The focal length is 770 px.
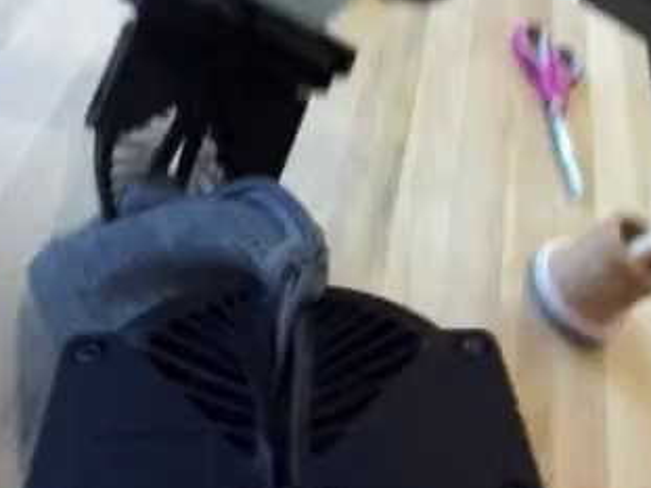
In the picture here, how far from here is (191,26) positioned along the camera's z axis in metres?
0.317

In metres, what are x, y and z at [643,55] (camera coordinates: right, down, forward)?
(0.354, -0.211, 0.881)

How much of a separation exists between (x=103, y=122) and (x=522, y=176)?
41.0cm

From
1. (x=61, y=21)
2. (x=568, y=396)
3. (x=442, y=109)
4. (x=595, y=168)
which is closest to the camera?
(x=61, y=21)

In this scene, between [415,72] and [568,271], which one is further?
[415,72]

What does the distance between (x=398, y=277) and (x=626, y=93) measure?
1.432 feet

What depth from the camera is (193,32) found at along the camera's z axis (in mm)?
319

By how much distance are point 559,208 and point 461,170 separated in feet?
0.315

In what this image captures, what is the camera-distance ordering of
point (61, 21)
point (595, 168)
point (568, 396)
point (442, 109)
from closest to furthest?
point (61, 21)
point (568, 396)
point (442, 109)
point (595, 168)

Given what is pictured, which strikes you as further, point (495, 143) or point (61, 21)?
point (495, 143)

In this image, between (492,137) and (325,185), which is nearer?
(325,185)

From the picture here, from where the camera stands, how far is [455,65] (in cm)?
68.5

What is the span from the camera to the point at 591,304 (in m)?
0.541

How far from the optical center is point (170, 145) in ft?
1.093

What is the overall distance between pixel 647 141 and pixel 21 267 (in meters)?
0.625

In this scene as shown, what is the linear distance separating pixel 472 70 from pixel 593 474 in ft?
1.184

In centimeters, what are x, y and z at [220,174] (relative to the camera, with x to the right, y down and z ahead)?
(-4.7, -3.1, 34.1)

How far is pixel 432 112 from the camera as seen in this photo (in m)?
0.631

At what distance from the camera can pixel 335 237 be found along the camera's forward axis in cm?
50.3

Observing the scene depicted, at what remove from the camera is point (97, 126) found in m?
0.321

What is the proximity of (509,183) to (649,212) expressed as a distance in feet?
0.525

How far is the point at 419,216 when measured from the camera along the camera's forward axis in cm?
55.4

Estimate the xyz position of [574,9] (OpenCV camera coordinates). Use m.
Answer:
(0.272, -0.257, 0.860)
